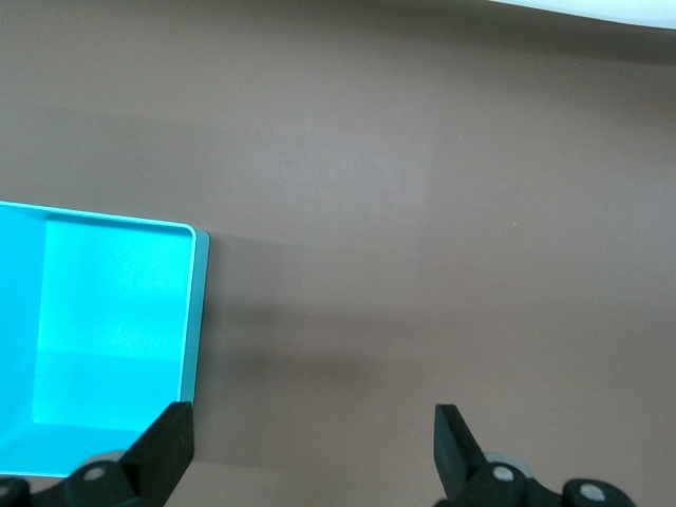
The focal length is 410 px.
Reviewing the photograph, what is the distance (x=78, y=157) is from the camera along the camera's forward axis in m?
0.56

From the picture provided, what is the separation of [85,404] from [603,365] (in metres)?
0.77

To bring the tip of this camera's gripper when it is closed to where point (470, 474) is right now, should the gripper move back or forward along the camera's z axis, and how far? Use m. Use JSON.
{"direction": "back", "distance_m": 0.053}

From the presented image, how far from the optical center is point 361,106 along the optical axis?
57.0 cm

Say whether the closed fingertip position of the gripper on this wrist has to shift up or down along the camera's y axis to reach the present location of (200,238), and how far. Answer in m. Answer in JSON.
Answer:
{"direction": "up", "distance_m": 0.087}

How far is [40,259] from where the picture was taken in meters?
0.55

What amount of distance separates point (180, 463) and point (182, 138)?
50.9 centimetres

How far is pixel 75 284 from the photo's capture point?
563mm

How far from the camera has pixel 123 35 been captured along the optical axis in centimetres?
54.5

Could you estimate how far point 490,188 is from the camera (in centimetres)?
59.1

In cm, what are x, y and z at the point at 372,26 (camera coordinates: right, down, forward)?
(4.3, -31.9, 56.1)

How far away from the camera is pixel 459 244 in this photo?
23.44 inches

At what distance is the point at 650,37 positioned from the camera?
1.915ft

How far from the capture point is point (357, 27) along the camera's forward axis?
561mm

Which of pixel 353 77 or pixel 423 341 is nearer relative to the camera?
pixel 353 77

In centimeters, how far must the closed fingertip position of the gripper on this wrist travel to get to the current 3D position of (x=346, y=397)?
46.5

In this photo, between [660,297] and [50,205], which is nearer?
[50,205]

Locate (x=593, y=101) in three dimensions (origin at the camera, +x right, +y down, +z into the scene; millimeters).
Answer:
(365, -226, 588)

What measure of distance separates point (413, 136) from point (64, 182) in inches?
19.15

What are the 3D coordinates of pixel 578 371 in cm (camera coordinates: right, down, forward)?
(36.4, 17.4, 62.3)

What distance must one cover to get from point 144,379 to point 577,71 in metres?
0.76

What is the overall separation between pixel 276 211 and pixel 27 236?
0.32 m

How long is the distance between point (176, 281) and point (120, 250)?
8.7 cm

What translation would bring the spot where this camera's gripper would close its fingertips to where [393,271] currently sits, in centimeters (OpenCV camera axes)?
(8.6, -4.2, 42.9)

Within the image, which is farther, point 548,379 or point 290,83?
point 548,379
